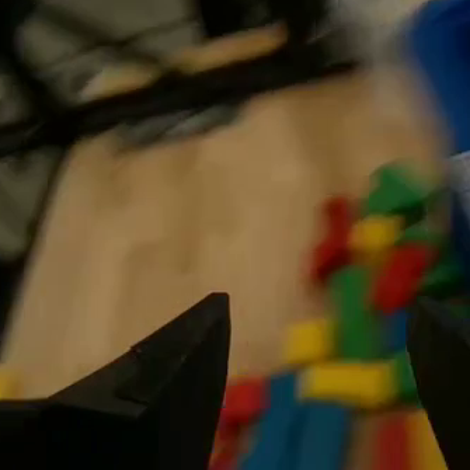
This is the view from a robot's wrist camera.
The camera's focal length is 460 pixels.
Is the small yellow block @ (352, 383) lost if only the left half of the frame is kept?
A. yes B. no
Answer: A
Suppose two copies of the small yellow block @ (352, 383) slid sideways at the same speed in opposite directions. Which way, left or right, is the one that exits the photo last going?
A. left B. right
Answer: A
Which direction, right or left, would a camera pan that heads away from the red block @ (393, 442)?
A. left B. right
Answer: A
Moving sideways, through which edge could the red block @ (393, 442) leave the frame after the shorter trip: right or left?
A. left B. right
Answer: B
